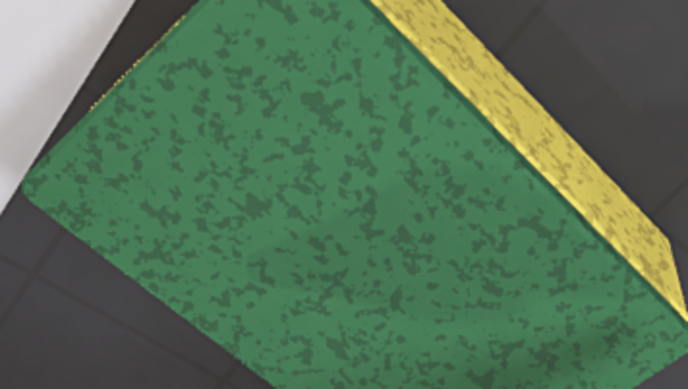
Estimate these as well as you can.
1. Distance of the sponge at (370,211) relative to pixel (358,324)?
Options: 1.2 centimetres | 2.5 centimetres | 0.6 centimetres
2.5 centimetres
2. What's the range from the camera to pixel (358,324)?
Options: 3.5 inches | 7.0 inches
7.0 inches
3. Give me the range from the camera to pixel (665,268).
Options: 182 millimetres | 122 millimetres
182 millimetres
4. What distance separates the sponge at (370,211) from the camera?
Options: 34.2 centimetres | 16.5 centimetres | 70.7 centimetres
16.5 centimetres
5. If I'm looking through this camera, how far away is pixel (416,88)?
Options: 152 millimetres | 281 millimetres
152 millimetres
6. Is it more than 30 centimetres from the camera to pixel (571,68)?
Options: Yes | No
No
